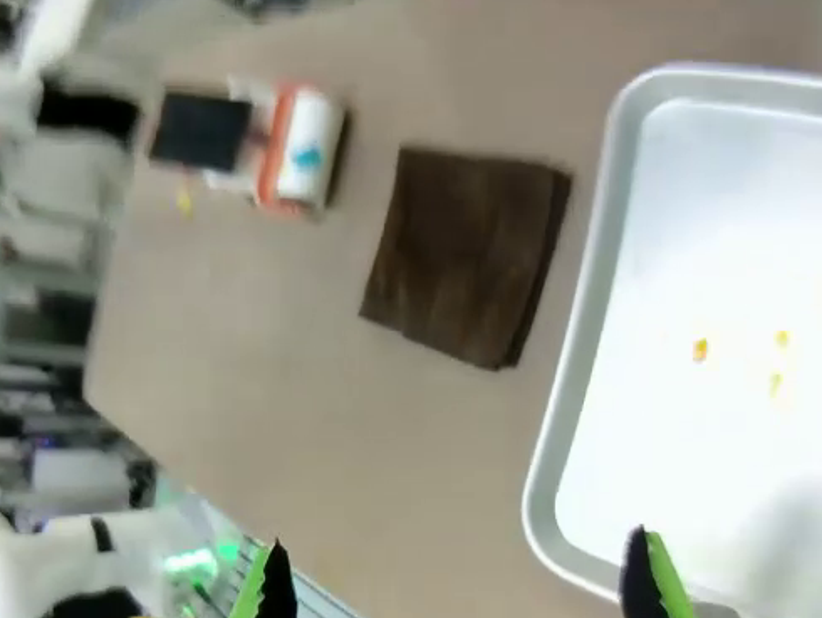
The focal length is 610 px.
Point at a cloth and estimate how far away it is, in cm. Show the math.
Location: (465, 257)
Edges: (440, 351), (489, 156)
Size in the image = √((489 − 440)² + (351 − 156)²) = 201 px
True size ≈ 16.1 cm
Depth = focal length × true size ÷ size in the image = 610 × 16.1 ÷ 201 = 48.9 cm
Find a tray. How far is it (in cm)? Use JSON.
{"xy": [596, 392], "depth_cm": 39.4}
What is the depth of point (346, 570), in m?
0.539
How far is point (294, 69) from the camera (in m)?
0.635
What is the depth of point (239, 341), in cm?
66.5
